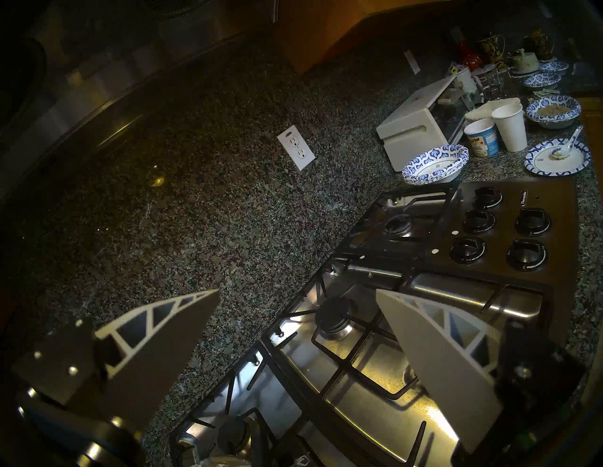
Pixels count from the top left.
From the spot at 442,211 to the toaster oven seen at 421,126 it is 32 cm.
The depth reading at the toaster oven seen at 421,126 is 65 cm.
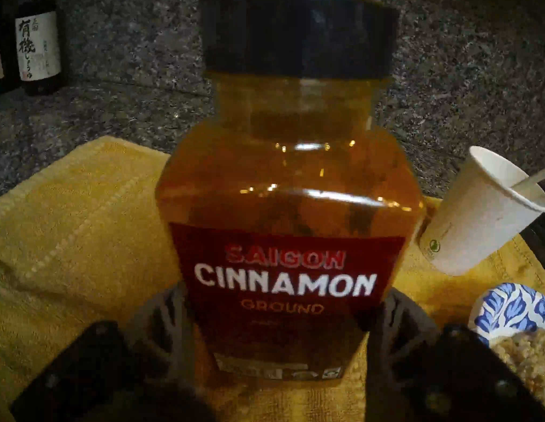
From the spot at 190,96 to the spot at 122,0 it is 18 cm.
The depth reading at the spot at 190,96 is 43 cm.
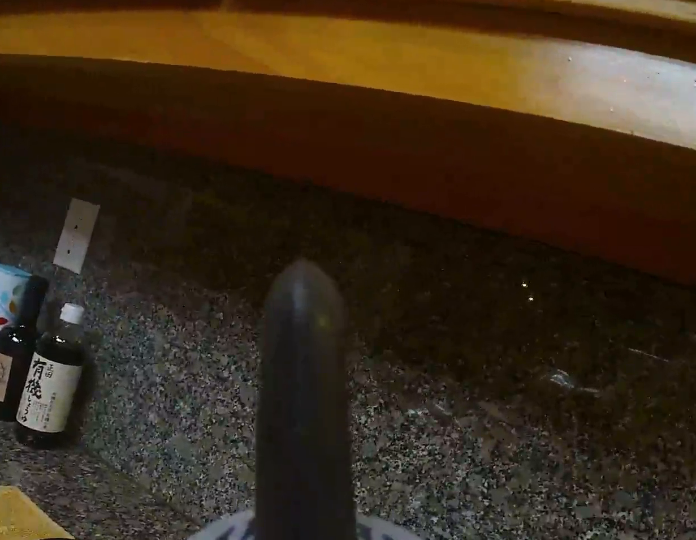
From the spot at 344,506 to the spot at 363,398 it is 52 cm.
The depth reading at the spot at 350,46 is 37 cm.
